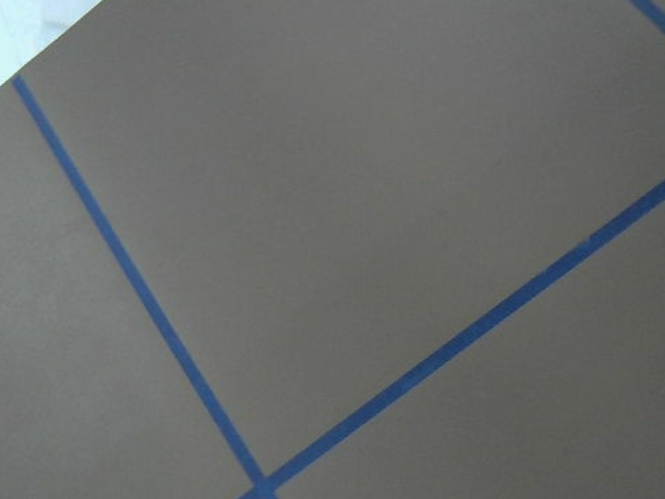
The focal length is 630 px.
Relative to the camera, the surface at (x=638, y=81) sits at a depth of 40.2 cm.
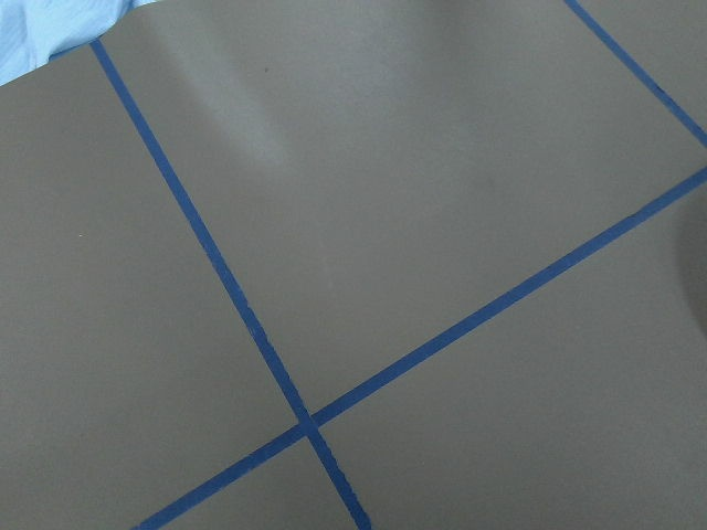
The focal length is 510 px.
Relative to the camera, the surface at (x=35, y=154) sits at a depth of 44.0 cm.
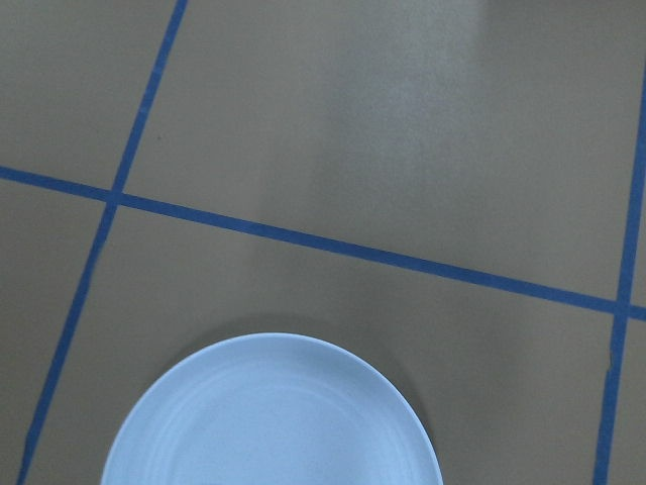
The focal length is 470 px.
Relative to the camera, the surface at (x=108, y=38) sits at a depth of 41.1 cm.
